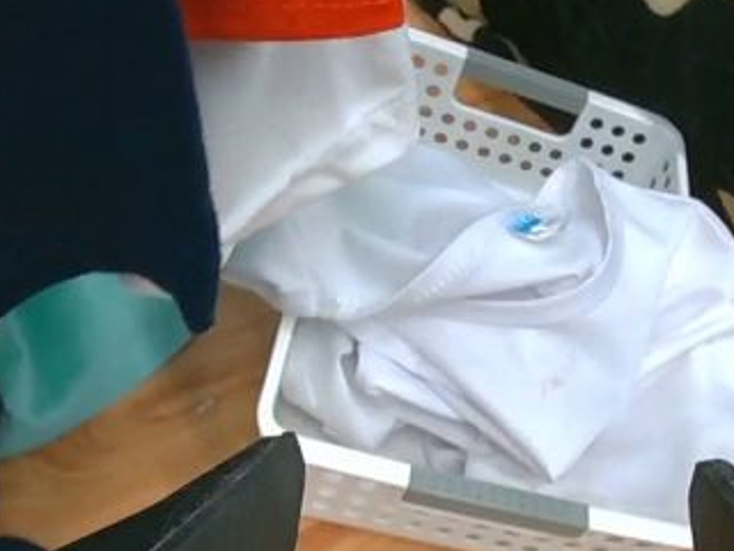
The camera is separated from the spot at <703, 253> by 44 cm.
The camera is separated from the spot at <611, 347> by 40 cm.
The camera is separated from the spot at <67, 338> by 43 cm.
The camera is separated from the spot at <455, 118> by 57 cm.
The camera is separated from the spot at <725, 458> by 40 cm.
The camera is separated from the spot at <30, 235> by 21 cm.
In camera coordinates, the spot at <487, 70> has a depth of 55 cm.
